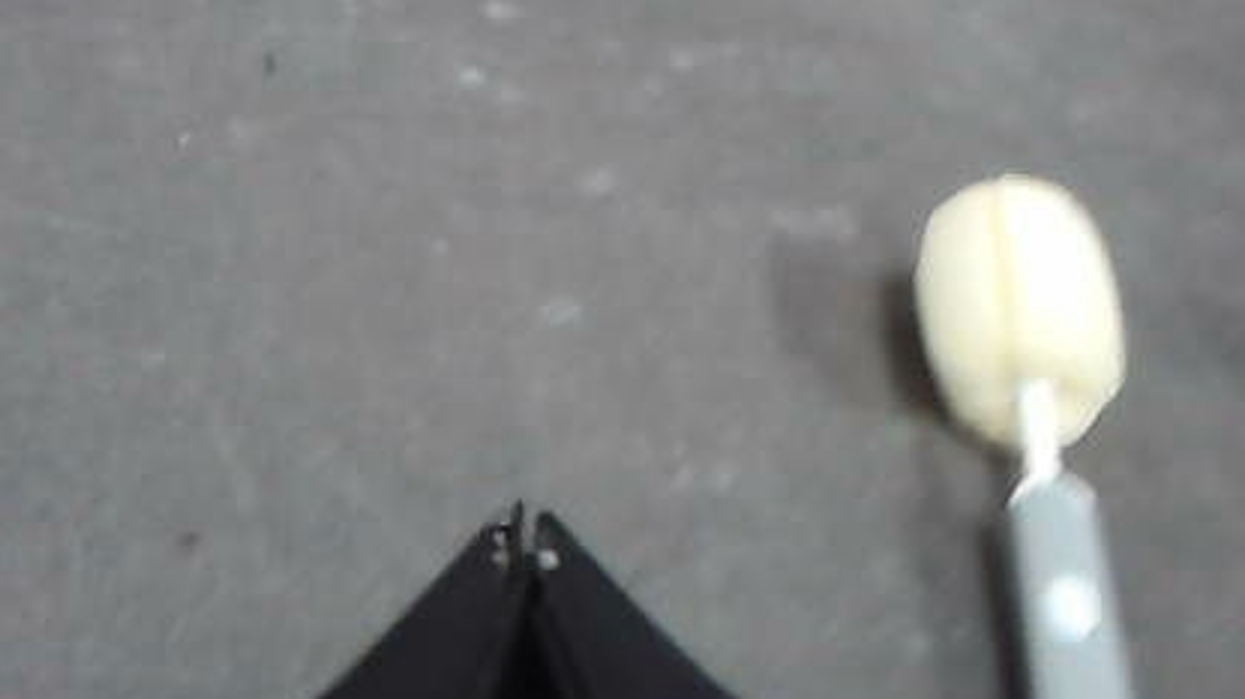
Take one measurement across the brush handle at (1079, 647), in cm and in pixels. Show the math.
Real span ≈ 2.2 cm
Edge pixels: (1024, 655), (1122, 641)
Span in the image = √((1122 - 1024)² + (655 - 641)²) = 99 px
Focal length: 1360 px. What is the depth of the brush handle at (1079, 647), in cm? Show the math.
Distance = focal length · real span / span in the image = 1360 · 2.2 / 99 = 30.2 cm
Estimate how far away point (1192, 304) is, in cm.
47.9
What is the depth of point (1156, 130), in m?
0.607
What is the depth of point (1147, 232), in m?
0.519
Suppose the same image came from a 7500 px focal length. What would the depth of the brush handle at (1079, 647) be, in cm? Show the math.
Distance = focal length · real span / span in the image = 7500 · 2.2 / 99 = 166.7 cm
